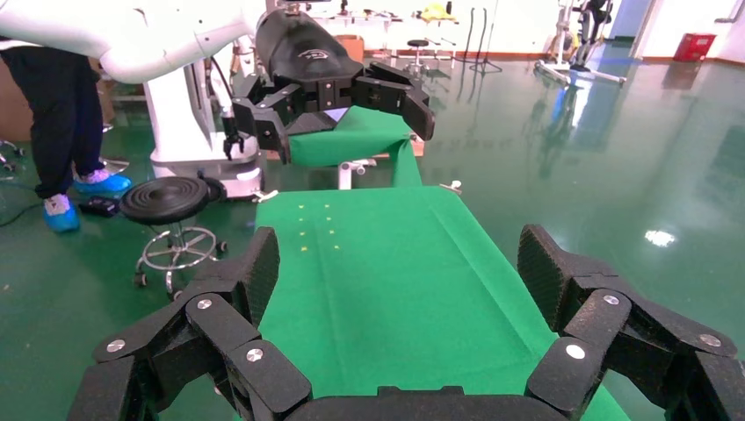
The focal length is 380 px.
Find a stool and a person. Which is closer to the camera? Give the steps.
Stool: pixel (167, 200), depth ≈ 133.9 cm
Person: pixel (54, 114), depth ≈ 158.6 cm
Comparison: 133.9 < 158.6
Answer: stool
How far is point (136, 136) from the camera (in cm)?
264.4
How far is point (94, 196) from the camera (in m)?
1.91
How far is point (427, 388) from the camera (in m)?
0.59
